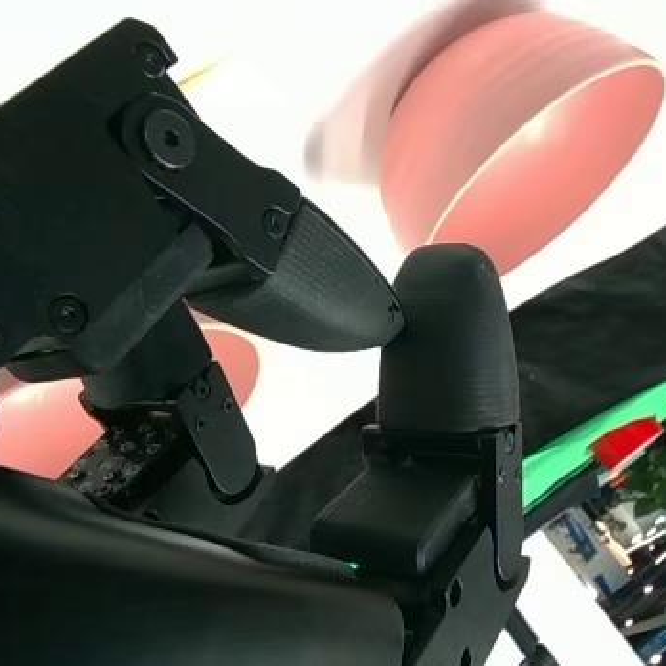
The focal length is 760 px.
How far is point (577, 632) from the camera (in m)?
1.84
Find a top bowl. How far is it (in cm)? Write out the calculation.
Pixel: (521, 121)
Edge pixels: (400, 243), (609, 34)
Apparent size = √((609 − 400)² + (243 − 34)²) = 296 px
Physical size ≈ 10.4 cm
Distance = focal length × physical size / apparent size = 760 × 10.4 / 296 = 26.7 cm
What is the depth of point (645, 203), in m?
0.64
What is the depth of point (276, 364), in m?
0.42
